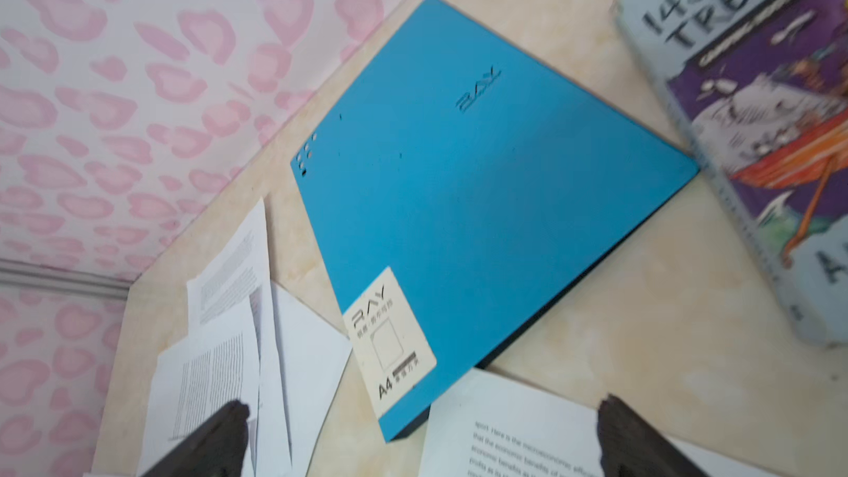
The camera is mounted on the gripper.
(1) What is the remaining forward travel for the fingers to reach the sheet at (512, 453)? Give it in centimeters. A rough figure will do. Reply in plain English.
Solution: Measured along the approach axis, the fingertips are short of the sheet at (512, 453) by 6 cm.
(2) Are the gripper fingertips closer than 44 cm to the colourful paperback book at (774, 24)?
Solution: Yep
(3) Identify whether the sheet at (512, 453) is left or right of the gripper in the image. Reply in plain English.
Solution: With the gripper as reference, the sheet at (512, 453) sits to the right.
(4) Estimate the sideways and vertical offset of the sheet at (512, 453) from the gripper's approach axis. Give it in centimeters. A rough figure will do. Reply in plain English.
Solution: To line the gripper up with the sheet at (512, 453) in its own frame, it should move 5 cm to the right and 11 cm down.
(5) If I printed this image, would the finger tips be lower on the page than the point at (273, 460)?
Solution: Nope.
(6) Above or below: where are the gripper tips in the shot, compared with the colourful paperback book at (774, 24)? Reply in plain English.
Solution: In the shot, the gripper tips are below the colourful paperback book at (774, 24).
